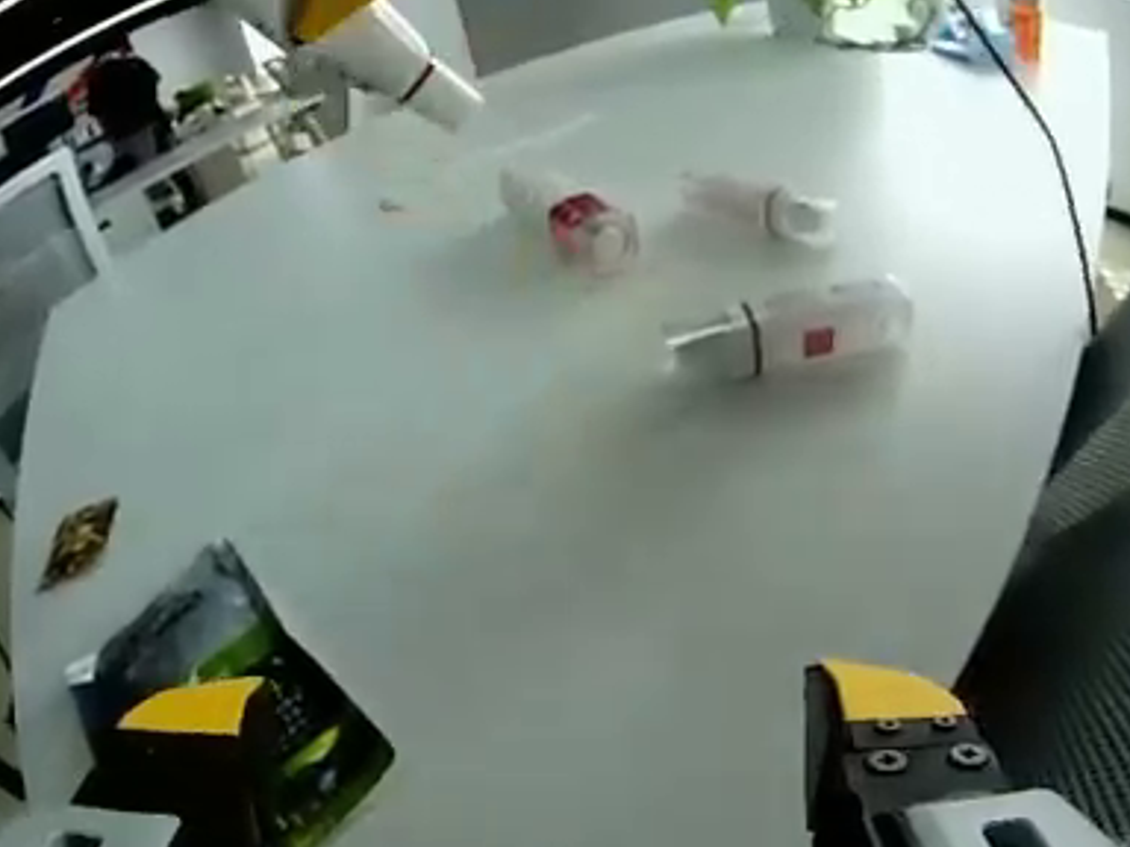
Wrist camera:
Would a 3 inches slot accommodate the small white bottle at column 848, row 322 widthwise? yes
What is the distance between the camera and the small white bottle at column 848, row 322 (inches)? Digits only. 10
